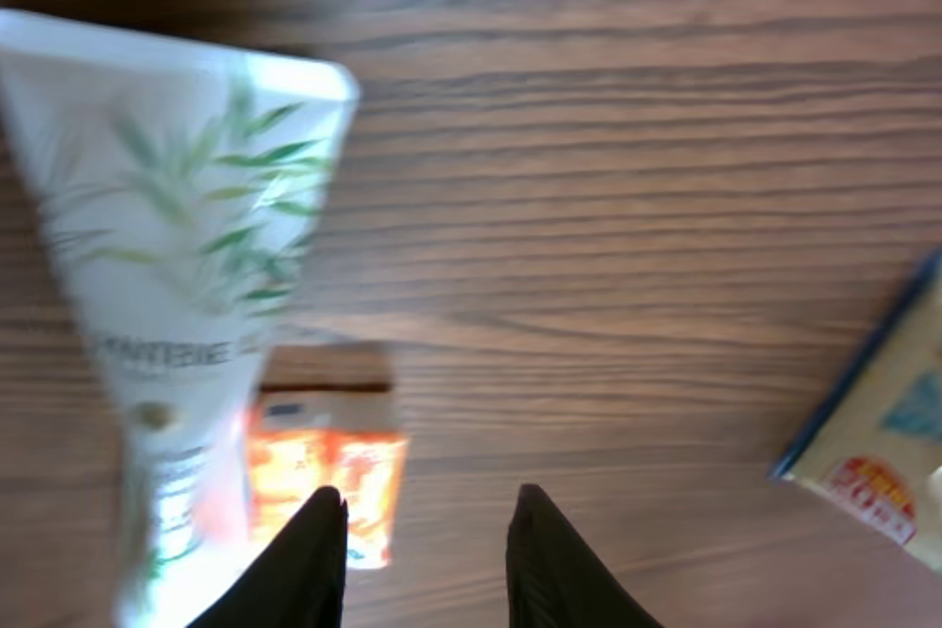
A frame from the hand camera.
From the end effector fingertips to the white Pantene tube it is 93 mm.
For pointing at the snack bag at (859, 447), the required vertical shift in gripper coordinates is down.
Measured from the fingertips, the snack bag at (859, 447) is 285 mm away.
